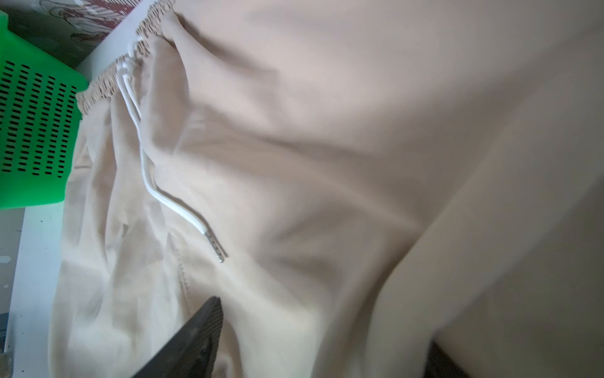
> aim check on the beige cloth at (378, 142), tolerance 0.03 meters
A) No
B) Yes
A) No
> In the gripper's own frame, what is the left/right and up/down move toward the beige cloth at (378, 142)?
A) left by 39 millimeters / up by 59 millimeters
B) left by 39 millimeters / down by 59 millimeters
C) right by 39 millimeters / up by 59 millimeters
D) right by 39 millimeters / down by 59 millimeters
C) right by 39 millimeters / up by 59 millimeters
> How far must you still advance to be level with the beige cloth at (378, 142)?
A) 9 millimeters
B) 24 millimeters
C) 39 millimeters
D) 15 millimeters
C) 39 millimeters
